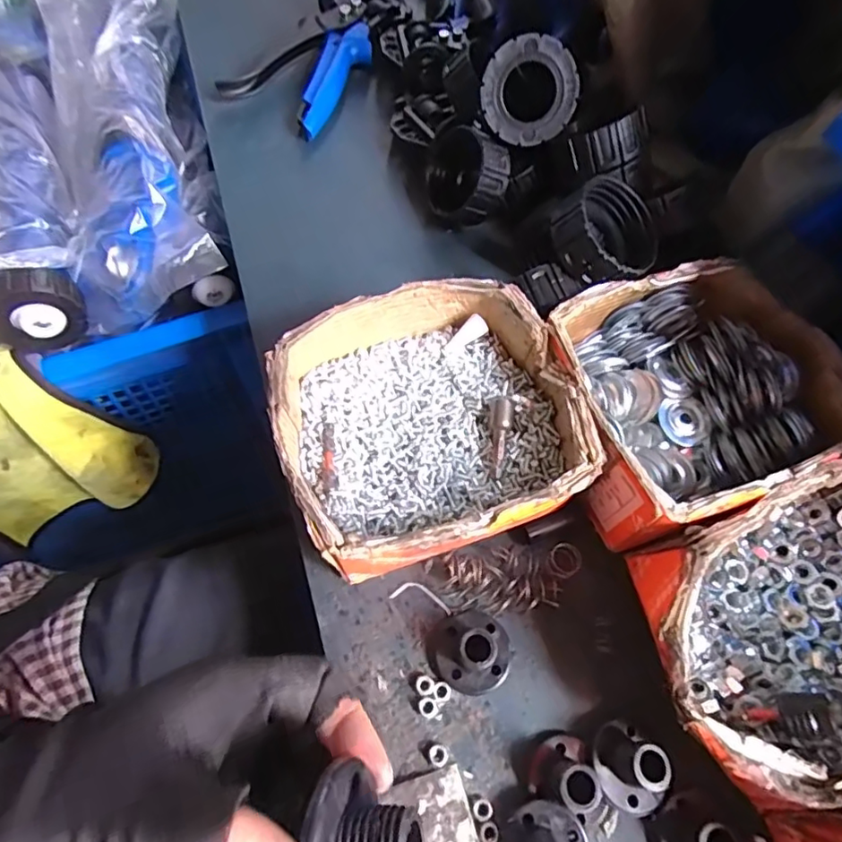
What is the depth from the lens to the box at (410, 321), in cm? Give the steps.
Edge pixels: (290, 491), (575, 382)
True size across the line of sight ~ 18.4 cm
Size in pixels = sqrt((575 - 290)**2 + (491 - 382)**2) = 305 px
Focal length ~ 560 px
Depth = focal length * true size / size in pixels = 560 * 18.4 / 305 = 33.8 cm
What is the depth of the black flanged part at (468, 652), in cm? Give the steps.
Edge pixels: (471, 608), (471, 696)
True size across the line of sight ~ 4.8 cm
Size in pixels = 696 - 608 = 88 px
Depth = focal length * true size / size in pixels = 560 * 4.8 / 88 = 30.5 cm
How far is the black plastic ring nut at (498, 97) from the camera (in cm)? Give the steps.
Edge pixels: (532, 32), (532, 147)
True size across the line of sight ~ 8.2 cm
Size in pixels = 147 - 32 = 115 px
Depth = focal length * true size / size in pixels = 560 * 8.2 / 115 = 39.9 cm
